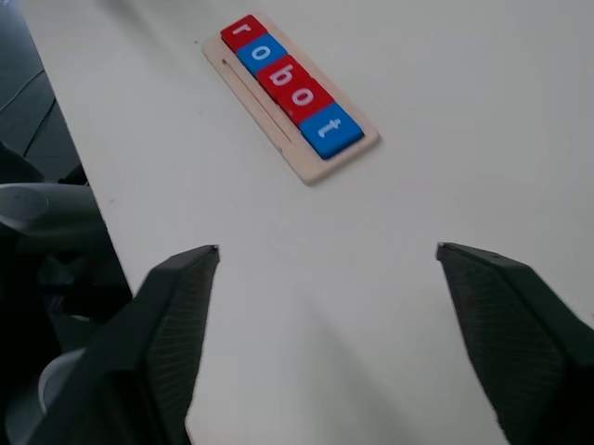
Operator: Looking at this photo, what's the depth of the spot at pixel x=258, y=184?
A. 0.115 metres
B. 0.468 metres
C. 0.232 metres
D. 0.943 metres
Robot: C
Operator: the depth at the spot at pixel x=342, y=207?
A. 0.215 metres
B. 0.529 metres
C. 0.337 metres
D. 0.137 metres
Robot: A
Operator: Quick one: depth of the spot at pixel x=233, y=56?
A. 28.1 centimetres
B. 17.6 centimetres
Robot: A
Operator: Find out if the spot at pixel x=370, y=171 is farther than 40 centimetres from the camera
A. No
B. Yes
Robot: A
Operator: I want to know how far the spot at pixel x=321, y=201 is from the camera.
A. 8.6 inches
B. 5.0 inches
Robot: A
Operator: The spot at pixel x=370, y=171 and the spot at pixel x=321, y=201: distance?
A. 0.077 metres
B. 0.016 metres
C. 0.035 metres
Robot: C
